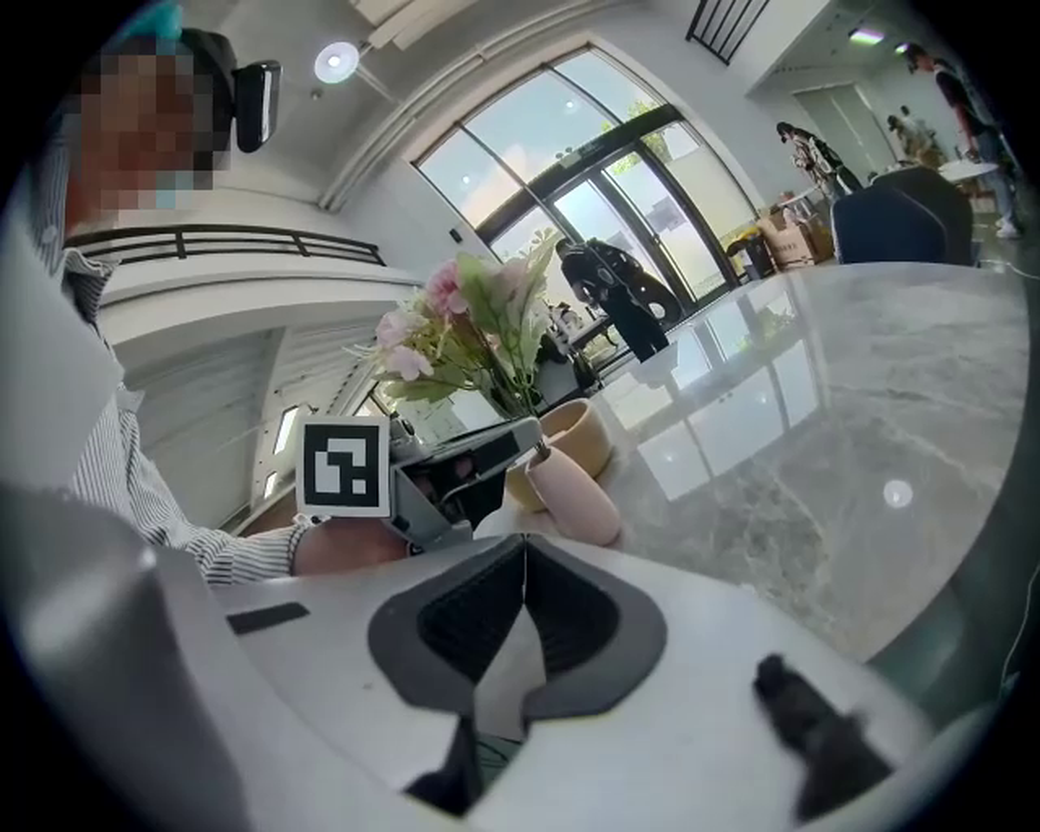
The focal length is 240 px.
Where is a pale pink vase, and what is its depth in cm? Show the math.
Position in the image: (567, 488)
Endpoints: (553, 517), (592, 478)
Apparent size = √((592 - 553)² + (517 - 478)²) = 55 px
Actual size ≈ 5.9 cm
Depth = focal length × actual size / apparent size = 240 × 5.9 / 55 = 25.7 cm
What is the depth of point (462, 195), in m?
2.888
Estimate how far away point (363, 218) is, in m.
2.869
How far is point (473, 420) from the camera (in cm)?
329.1
